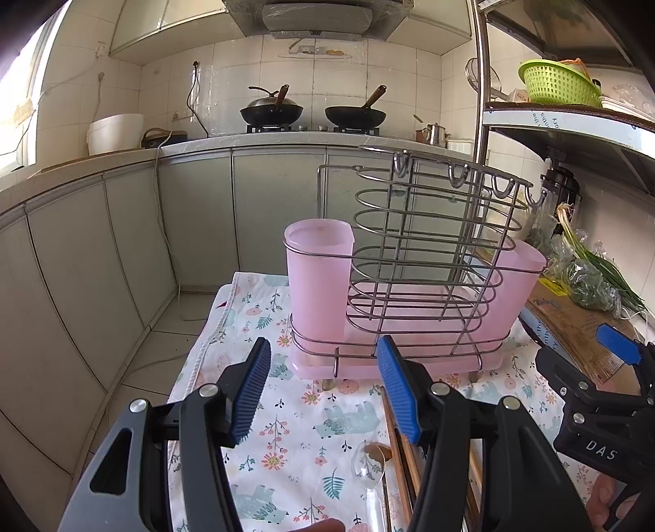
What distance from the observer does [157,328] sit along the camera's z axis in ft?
3.19

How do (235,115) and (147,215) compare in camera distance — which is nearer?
(147,215)

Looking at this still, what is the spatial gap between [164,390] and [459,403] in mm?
967

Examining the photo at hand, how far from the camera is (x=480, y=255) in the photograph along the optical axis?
0.57 meters

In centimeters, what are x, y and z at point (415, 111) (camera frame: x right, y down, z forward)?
(58.6, -109.6, 130.5)

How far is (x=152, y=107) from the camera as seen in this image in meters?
1.12

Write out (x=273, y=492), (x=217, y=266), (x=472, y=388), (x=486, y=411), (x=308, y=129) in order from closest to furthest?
(x=486, y=411)
(x=273, y=492)
(x=472, y=388)
(x=217, y=266)
(x=308, y=129)

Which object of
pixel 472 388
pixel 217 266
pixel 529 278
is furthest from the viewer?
pixel 217 266

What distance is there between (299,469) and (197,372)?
0.16 m

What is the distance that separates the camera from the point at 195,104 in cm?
118.3

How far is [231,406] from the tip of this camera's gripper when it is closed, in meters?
0.07

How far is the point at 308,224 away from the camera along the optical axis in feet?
0.76

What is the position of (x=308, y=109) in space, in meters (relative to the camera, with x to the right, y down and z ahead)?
(-0.103, -1.048, 1.295)

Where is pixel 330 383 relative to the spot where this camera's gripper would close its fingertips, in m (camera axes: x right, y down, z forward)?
(0.006, 0.087, 0.146)

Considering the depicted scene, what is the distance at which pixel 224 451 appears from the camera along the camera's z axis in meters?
0.19

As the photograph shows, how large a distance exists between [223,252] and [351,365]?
103.7 centimetres

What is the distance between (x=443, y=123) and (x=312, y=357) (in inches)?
66.85

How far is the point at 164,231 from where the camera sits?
41.05 inches

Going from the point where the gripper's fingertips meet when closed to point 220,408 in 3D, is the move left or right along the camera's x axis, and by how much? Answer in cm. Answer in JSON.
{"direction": "left", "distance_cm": 3.5}

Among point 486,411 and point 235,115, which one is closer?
point 486,411

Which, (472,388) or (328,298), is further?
(472,388)

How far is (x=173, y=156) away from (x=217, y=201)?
0.31 m

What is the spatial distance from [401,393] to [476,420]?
3.0 cm

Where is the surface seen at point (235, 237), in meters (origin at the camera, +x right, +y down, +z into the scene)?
(-0.416, -0.189, 1.097)

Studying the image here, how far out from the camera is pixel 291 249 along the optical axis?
0.655 ft

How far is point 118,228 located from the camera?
27.09 inches

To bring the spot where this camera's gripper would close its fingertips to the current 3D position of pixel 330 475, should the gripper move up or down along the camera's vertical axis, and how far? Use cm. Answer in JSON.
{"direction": "down", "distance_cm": 14.5}
